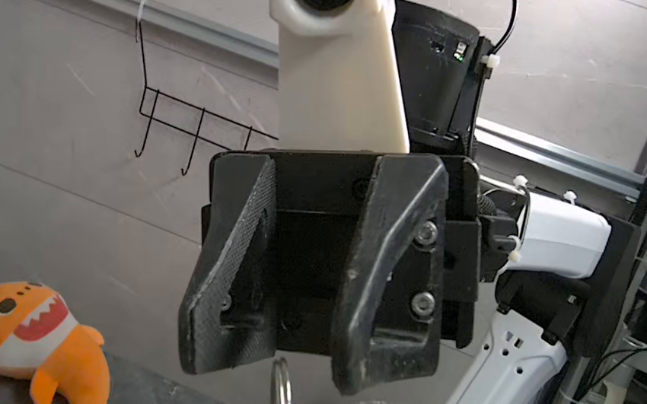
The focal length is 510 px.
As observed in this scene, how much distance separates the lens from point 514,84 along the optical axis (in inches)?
28.30

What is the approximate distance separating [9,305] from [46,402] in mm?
120

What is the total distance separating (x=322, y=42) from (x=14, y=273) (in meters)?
0.834

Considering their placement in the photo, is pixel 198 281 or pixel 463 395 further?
pixel 463 395

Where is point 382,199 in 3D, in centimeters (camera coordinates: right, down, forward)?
(1.6, -0.1, 14.7)

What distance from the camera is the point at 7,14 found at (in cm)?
74.0

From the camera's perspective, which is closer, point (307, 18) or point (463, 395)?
point (307, 18)

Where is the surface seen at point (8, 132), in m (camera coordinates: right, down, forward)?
(-0.503, -0.105, 0.776)

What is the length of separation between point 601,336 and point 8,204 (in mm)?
831

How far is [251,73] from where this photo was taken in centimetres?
73.5

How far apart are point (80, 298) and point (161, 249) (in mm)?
164

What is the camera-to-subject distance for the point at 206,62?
73.6 centimetres

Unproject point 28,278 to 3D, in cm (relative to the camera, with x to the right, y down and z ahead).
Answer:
(-48.7, 11.6, 81.7)

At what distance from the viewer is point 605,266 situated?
0.469m

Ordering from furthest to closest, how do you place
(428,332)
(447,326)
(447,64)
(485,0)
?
1. (485,0)
2. (447,64)
3. (447,326)
4. (428,332)

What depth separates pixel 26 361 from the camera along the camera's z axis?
60.9 centimetres

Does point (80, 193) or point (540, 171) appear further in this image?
point (80, 193)

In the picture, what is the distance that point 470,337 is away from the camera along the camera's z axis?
0.648 ft

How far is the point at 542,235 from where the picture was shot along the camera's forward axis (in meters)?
0.399

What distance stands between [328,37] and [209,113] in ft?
1.988

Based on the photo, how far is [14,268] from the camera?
815mm

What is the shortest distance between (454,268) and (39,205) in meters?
0.788

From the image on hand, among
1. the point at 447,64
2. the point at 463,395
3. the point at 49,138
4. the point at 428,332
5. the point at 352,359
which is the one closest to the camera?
the point at 352,359
